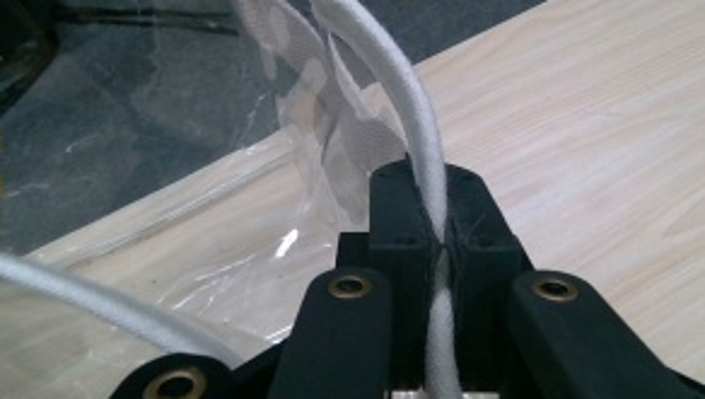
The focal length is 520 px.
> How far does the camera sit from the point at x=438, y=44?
The point at x=438, y=44 sits about 45.9 inches away.
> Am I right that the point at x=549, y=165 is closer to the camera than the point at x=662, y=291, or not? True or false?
false
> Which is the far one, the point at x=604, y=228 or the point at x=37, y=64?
Probably the point at x=37, y=64.
